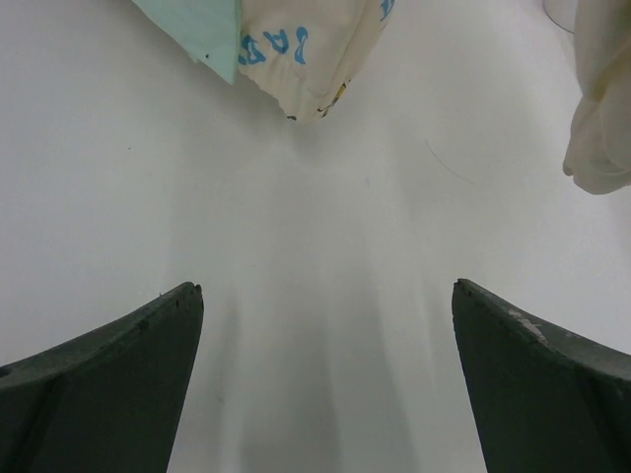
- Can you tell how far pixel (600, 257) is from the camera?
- 8.5in
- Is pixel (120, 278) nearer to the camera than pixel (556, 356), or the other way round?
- pixel (556, 356)
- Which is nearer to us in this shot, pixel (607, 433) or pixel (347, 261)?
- pixel (607, 433)
